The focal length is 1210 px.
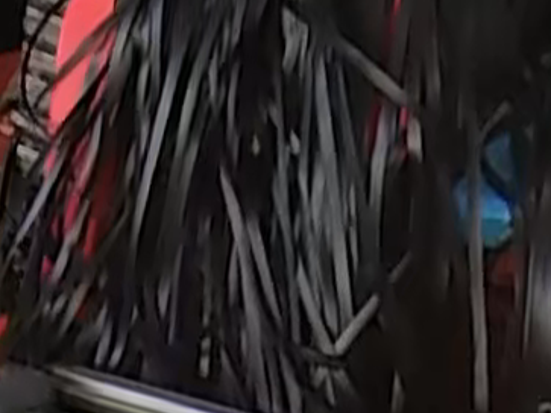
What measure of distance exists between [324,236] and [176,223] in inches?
6.25

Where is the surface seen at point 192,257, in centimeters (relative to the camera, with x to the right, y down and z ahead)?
(-6.7, 4.1, 96.8)

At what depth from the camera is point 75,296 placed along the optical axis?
105.0cm

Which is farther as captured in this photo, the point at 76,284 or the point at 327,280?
the point at 76,284

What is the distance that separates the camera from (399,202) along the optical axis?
844 millimetres

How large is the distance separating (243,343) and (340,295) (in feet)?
0.353

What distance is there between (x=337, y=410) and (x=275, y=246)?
0.127 meters

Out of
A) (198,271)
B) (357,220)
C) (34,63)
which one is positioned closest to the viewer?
(357,220)

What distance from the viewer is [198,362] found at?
3.160ft

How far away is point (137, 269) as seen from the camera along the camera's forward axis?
1007 mm

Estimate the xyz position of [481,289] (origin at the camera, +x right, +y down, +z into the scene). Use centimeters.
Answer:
(14.6, 5.9, 87.6)

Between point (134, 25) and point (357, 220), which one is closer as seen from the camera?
point (357, 220)

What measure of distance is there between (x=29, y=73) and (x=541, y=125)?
1.539 ft

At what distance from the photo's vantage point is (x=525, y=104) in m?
0.997

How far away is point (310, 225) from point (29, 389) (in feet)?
0.854

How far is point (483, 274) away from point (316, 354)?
133 mm

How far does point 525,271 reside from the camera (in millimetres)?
880

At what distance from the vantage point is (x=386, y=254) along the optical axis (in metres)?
0.842

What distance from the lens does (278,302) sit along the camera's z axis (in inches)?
34.65

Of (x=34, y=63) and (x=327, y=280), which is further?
(x=34, y=63)

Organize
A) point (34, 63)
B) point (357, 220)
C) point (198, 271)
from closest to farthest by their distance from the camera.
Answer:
1. point (357, 220)
2. point (198, 271)
3. point (34, 63)

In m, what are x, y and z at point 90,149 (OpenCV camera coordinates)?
(-0.157, -0.048, 1.024)

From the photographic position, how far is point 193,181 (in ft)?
3.112
